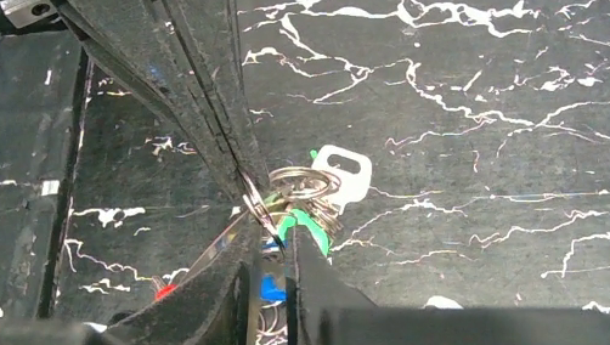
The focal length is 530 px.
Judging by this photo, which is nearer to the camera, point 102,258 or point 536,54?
point 102,258

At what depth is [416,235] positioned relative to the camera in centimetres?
28.1

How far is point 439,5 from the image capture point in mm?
338

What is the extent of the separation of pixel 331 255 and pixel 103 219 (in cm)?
13.0

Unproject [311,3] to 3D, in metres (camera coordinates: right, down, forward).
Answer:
(0.004, -0.111, 0.345)

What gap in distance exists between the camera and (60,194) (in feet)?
1.005

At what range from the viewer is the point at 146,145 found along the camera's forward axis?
1.025 feet

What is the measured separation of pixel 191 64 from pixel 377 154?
179 millimetres

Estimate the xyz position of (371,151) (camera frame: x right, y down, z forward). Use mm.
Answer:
(38, -12, 302)

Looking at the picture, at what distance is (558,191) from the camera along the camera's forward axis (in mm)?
286

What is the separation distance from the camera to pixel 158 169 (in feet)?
1.004

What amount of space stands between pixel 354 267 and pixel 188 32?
17.7 centimetres

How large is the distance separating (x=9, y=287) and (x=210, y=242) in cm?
11.5

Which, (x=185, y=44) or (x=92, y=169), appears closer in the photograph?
(x=185, y=44)

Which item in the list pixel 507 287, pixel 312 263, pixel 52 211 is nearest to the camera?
pixel 312 263

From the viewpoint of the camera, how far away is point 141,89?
16.5 centimetres

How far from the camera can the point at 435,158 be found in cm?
29.7

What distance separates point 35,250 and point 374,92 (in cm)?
21.5

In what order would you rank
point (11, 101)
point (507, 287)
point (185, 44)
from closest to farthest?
point (185, 44) < point (507, 287) < point (11, 101)

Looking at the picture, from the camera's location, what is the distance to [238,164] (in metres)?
0.155

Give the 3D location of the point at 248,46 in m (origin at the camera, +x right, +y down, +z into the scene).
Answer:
(-0.036, -0.080, 0.335)

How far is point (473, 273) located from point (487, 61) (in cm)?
13.1
